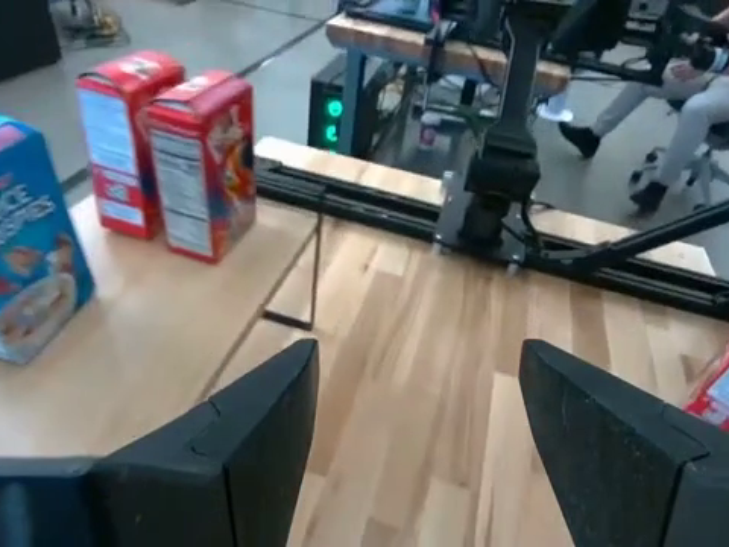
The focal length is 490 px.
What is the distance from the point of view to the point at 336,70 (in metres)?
2.20

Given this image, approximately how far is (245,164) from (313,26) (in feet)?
15.48

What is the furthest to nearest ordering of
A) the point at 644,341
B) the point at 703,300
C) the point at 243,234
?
1. the point at 703,300
2. the point at 644,341
3. the point at 243,234

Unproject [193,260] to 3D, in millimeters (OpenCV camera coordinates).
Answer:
(-134, -10, 392)

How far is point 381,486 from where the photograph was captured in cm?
42.1

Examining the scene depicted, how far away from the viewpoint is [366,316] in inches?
22.70

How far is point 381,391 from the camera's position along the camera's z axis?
49.8 cm

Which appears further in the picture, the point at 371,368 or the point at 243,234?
the point at 371,368

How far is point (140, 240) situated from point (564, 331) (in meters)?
0.48

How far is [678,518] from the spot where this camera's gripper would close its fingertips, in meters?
0.06

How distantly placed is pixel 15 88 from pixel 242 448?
3617mm

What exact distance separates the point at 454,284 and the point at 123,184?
1.341 ft

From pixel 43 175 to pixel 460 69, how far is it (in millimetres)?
1467

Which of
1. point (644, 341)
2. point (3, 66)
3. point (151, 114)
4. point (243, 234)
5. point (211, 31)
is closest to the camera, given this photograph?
point (151, 114)

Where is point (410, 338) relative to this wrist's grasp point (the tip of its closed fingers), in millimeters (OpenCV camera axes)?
(39, 53, 449)

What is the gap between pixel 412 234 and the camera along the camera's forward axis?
70.8cm

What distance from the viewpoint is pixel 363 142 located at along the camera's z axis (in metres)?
2.19

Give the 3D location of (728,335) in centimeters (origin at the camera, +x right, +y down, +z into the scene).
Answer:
(48.0, 8.1, 62.5)

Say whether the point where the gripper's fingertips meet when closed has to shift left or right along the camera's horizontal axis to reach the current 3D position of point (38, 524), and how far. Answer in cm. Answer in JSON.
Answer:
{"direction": "left", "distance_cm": 3.8}

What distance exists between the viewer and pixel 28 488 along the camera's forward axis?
0.04 meters

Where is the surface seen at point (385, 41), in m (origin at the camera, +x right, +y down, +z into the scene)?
(0.068, -0.751, 1.595)

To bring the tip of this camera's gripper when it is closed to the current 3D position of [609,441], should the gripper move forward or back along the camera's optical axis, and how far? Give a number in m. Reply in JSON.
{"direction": "back", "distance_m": 0.038}

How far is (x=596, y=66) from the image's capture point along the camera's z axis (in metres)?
1.55

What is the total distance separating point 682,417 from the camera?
0.225ft

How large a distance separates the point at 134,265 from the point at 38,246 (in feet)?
0.30

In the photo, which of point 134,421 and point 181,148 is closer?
point 134,421

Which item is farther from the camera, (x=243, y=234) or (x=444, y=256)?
(x=444, y=256)
